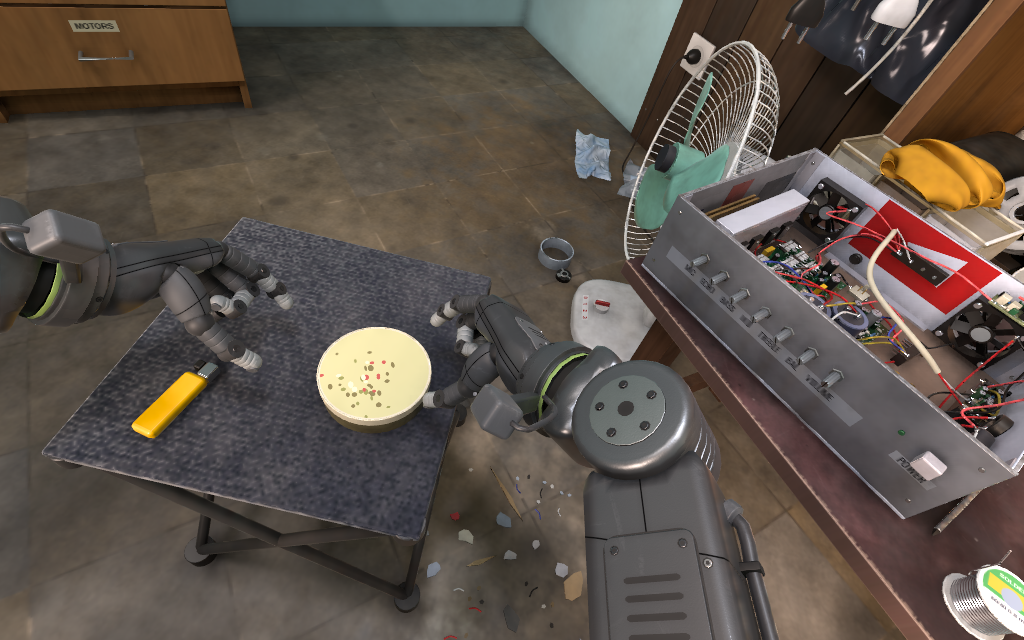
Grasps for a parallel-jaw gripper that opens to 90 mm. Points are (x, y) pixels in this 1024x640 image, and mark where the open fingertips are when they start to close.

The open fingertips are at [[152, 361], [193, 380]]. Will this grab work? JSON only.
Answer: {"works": false, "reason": "finger_hits_object"}

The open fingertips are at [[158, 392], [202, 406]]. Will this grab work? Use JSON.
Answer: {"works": true}

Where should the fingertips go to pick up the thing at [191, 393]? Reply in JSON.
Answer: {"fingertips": [[158, 390], [202, 409]]}

